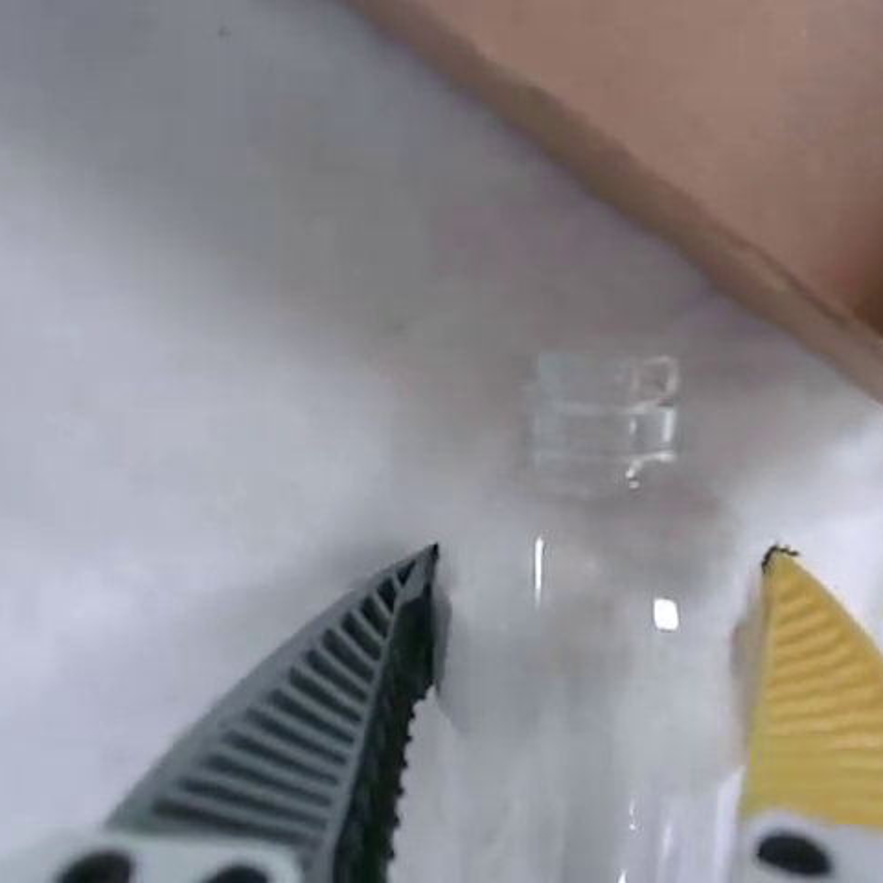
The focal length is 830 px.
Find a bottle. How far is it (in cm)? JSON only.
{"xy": [587, 652], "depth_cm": 10.5}
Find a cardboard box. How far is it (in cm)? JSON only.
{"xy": [872, 170], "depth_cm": 11.7}
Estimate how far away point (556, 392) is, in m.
0.12
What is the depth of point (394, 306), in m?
0.12
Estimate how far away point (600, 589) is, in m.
0.11
